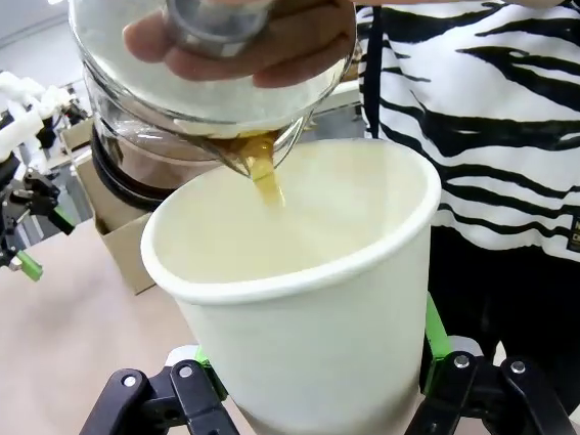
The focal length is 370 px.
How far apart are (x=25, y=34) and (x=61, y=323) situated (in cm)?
622.5

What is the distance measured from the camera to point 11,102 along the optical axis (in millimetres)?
1811

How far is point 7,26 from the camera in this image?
12.024ft

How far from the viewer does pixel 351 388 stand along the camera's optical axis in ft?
0.273

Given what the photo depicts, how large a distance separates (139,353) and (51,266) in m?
0.374

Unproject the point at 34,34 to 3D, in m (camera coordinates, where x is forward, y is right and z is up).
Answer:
(4.356, -4.048, 2.851)

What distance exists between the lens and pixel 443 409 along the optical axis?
0.077m

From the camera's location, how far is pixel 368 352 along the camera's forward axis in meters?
0.079

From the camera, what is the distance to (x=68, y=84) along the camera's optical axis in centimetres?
493.0

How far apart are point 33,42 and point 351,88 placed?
5.590 m

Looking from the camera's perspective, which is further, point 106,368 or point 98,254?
point 98,254

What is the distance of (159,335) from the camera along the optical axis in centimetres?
37.6

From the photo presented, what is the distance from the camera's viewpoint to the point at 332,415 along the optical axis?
88mm

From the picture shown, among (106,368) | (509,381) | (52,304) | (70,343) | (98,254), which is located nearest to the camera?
(509,381)

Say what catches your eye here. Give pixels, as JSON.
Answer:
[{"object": "clear glass jar", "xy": [144, 143]}, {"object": "brown drink", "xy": [267, 173]}]

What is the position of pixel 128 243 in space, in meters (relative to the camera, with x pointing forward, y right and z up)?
(0.433, -0.200, -0.032)

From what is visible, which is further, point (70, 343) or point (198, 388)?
point (70, 343)

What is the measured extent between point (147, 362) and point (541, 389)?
35.2 centimetres
